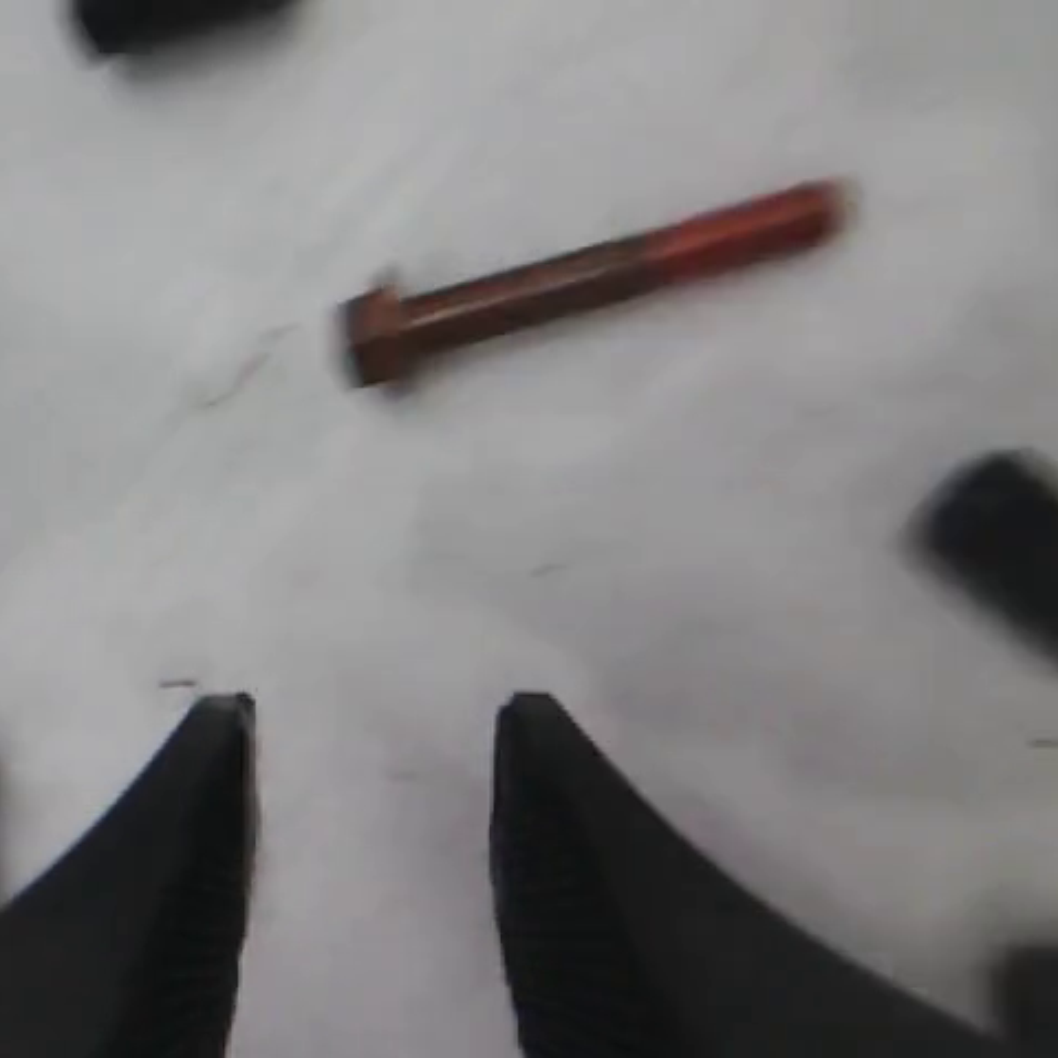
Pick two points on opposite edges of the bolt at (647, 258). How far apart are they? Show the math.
Real size ~ 8.6 cm
Edges: (342, 345), (844, 202)
Apparent size = sqrt((844 - 342)**2 + (345 - 202)**2) = 522 px
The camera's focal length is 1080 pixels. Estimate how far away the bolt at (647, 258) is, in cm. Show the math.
Distance = focal length * real size / apparent size = 1080 * 8.6 / 522 = 17.8 cm
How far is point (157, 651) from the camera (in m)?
0.212
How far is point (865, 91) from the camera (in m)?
0.183
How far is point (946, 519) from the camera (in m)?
0.183
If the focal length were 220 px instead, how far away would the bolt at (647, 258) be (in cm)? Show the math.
Distance = focal length * real size / apparent size = 220 * 8.6 / 522 = 3.6 cm
